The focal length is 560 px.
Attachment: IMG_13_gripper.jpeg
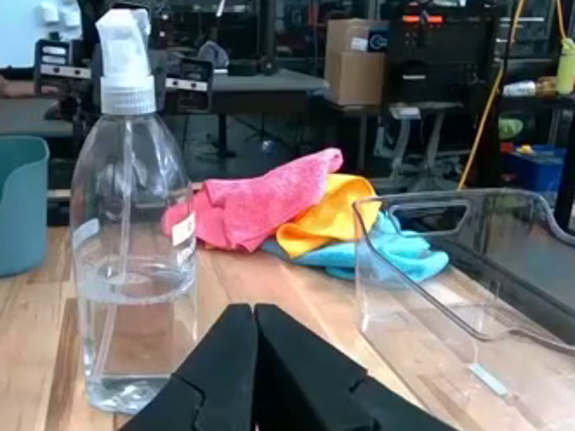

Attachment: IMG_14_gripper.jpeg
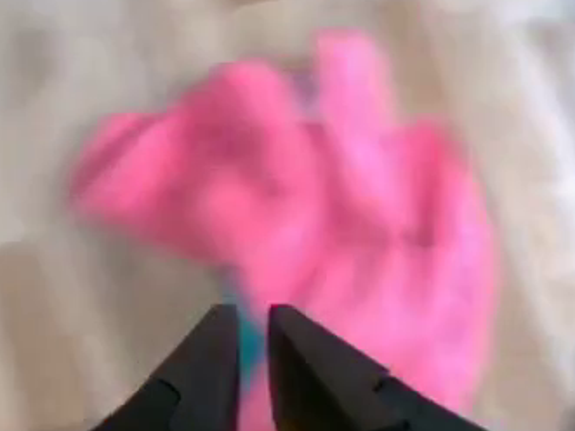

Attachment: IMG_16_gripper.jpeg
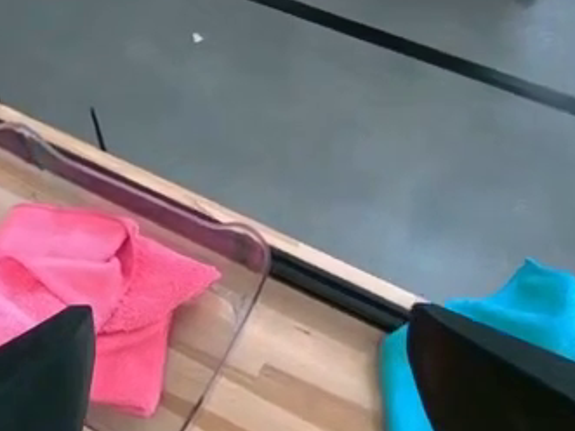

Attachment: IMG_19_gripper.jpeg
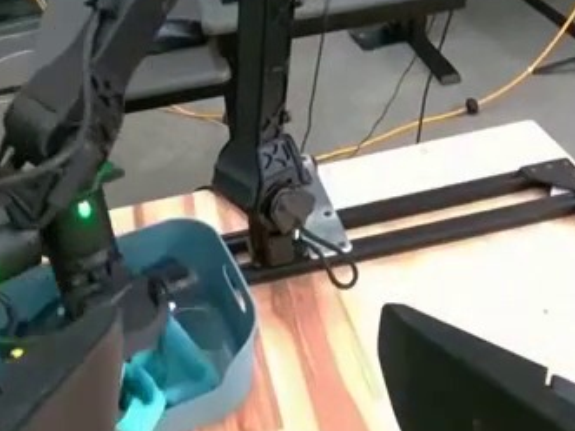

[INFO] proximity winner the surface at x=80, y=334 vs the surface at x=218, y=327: the surface at x=80, y=334
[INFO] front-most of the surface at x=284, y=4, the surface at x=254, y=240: the surface at x=284, y=4
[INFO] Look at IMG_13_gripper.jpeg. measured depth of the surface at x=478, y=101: 274.2 cm
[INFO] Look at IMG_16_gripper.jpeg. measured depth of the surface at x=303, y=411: 44.1 cm
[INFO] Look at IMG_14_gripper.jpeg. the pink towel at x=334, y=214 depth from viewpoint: 29.9 cm
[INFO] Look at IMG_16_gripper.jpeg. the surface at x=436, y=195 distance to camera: 163.3 cm
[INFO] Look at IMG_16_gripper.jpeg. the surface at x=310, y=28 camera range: 193.8 cm
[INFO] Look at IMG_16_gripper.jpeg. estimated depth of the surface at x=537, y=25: 203.6 cm
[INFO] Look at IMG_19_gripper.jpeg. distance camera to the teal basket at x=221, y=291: 60.1 cm
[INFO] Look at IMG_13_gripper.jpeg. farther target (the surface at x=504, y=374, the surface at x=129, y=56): the surface at x=504, y=374
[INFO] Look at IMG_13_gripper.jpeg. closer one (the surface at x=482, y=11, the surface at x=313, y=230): the surface at x=313, y=230
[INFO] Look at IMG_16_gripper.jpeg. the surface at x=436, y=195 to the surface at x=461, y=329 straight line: 158.4 cm
